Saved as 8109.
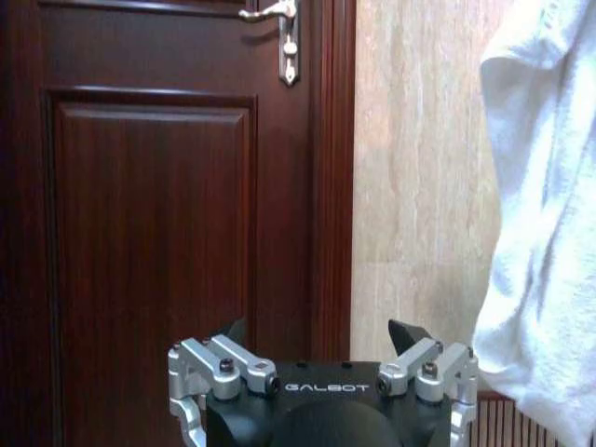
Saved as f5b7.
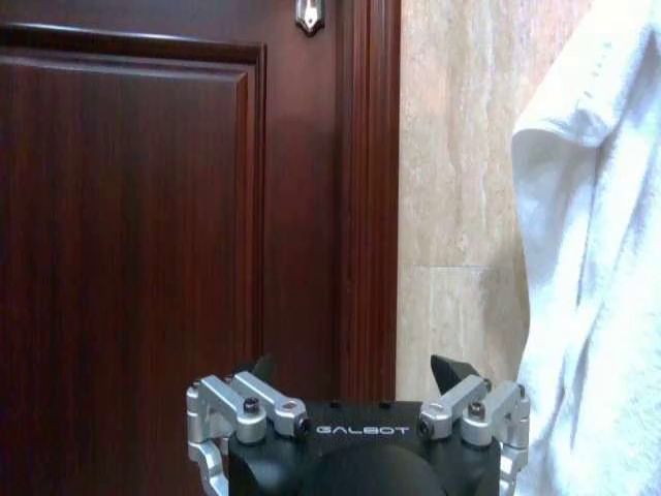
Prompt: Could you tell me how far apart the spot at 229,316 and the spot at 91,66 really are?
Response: About 360 mm

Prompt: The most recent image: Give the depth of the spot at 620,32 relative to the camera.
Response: About 344 mm

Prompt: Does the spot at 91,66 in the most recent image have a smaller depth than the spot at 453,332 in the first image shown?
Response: Yes

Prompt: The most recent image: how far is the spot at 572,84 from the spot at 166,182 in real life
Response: About 556 mm

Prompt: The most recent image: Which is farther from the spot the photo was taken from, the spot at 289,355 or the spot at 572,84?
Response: The spot at 289,355

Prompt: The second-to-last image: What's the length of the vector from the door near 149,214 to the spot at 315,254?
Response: About 371 mm

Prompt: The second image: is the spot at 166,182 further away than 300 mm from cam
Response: Yes

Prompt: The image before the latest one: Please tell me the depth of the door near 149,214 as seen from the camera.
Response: About 661 mm

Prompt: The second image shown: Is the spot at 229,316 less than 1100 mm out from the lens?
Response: Yes

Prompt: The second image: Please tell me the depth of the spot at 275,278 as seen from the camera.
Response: About 553 mm

